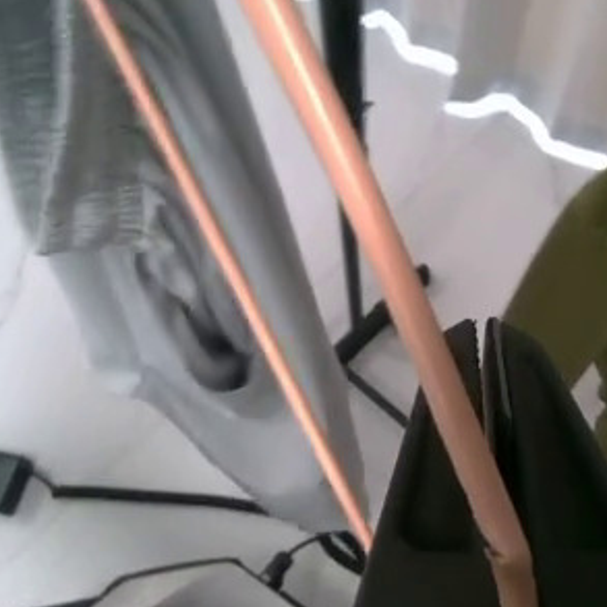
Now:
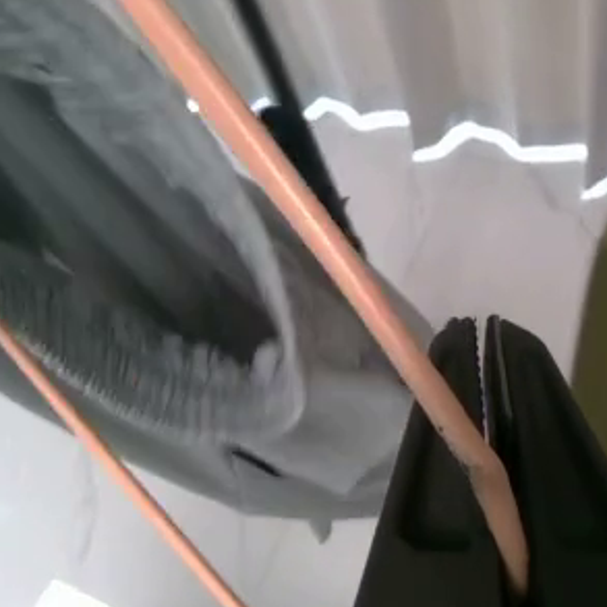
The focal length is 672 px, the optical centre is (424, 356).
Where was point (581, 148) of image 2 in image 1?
[603, 160]
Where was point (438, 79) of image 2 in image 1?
[499, 40]
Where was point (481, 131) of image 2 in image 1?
[518, 109]
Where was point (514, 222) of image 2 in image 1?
[515, 203]
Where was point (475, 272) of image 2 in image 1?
[461, 233]
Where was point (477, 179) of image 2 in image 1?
[499, 149]
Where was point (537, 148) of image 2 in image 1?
[565, 144]
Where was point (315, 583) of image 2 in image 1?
[199, 454]
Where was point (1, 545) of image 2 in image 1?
out of view
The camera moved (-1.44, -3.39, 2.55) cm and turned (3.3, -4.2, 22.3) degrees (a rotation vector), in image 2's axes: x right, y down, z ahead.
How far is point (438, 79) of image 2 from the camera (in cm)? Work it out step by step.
In image 1: (499, 40)
Lens distortion: small
Without the rotation = (499, 40) rotated by (-3.3, 4.2, -22.3) degrees = (429, 70)
Parallax in x = 429 - 438 = -9 px, too small to triangulate
Depth by eye ≈ 138.1 cm
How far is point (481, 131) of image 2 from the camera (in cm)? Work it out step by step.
In image 1: (518, 109)
Lens distortion: small
Without the rotation = (518, 109) rotated by (-3.3, 4.2, -22.3) degrees = (472, 123)
Parallax in x = 472 - 481 = -9 px, too small to triangulate
Depth by eye ≈ 148.4 cm
